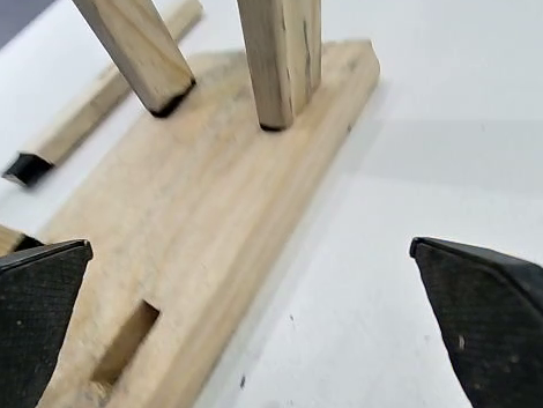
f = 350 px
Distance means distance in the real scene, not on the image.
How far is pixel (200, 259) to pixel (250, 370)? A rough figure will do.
5 cm.
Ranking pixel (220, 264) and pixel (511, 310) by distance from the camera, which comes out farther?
Pixel (220, 264).
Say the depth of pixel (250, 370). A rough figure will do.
13 cm.
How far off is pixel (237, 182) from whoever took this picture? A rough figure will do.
16 cm.
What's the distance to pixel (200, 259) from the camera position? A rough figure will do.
14 cm.
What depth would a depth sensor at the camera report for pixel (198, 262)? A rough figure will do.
14 cm.
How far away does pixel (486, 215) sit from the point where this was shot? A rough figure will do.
14 cm.
